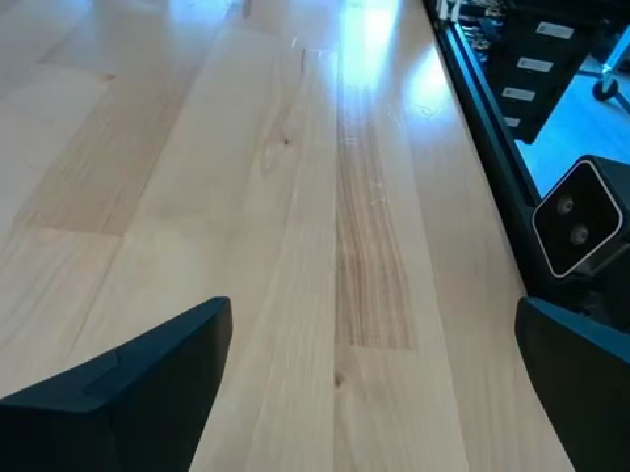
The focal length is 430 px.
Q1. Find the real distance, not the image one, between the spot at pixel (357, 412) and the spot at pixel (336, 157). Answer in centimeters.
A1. 14.5 centimeters

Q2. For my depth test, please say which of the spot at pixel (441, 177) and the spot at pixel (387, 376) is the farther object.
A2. The spot at pixel (441, 177)

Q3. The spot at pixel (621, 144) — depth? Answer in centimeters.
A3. 197.0 centimeters

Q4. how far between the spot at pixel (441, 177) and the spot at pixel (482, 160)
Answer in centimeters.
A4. 4.5 centimeters

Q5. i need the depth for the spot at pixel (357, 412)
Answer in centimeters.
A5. 15.0 centimeters

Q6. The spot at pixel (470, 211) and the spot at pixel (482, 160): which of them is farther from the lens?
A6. The spot at pixel (482, 160)

